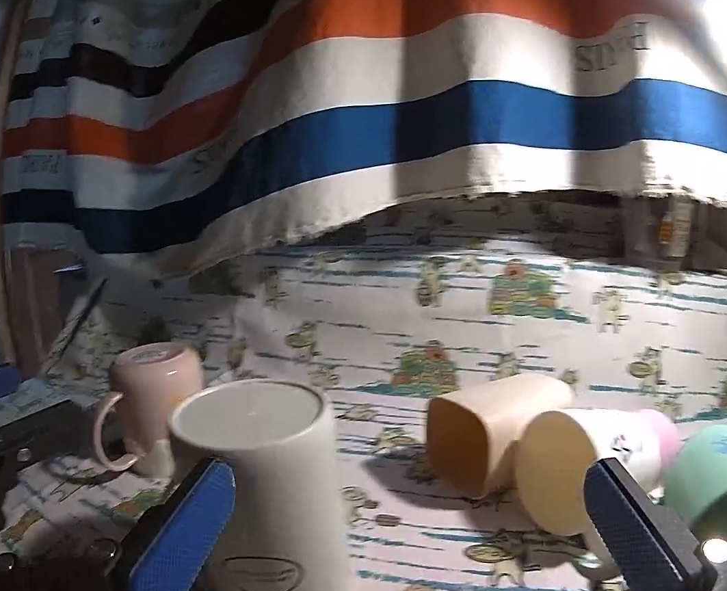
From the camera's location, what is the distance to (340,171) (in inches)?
15.11

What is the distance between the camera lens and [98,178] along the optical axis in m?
0.503

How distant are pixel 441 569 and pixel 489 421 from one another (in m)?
0.097

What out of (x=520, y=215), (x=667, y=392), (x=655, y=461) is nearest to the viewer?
(x=655, y=461)

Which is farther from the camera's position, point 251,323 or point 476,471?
point 251,323

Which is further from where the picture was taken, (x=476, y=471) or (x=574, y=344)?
(x=574, y=344)

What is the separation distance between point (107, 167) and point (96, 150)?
3.6 centimetres

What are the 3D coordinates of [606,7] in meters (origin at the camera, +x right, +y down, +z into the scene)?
(0.250, -0.328, 0.324)

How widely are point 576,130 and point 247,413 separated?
0.436 metres

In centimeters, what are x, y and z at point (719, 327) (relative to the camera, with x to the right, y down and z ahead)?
(39.8, 2.5, 34.9)

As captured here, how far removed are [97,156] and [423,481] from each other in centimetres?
59.5

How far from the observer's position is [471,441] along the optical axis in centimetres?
25.8

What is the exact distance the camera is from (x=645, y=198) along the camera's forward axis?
36.5 cm

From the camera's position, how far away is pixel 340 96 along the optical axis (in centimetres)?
37.1

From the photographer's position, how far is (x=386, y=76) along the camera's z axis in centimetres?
39.8

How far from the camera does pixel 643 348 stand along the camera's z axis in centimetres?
37.2

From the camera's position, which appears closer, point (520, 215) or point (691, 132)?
point (691, 132)

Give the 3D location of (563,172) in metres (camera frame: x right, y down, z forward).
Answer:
(0.213, -0.139, 0.408)

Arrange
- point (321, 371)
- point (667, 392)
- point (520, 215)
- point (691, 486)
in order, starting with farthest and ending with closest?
1. point (520, 215)
2. point (321, 371)
3. point (667, 392)
4. point (691, 486)

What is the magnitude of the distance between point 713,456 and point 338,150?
0.378m

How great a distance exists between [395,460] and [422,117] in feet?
1.072

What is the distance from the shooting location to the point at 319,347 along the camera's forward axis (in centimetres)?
49.6

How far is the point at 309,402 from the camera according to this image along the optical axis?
7.09 inches
